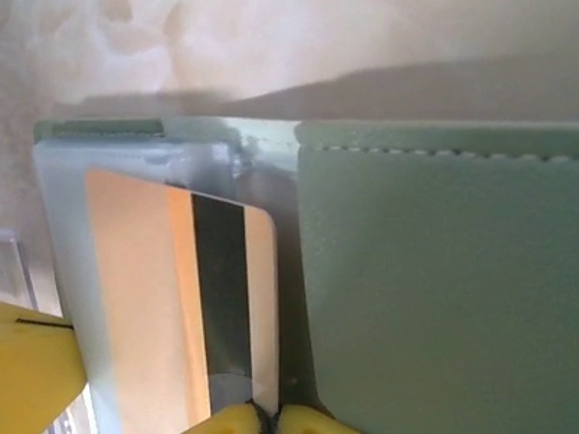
Where along the depth axis is the spot at (369, 401), counting from the camera, in inches? A rough figure will do. 3 inches or so.
Measure the straight-line distance from the spot at (141, 296) to the plain green panel located at (513, 333). Report lengths in inches. A rough figure will do. Best guess: 3 inches.
From this vantage point, how far off is the spot at (223, 232), in inches? A rough figure will do. Approximately 4 inches.
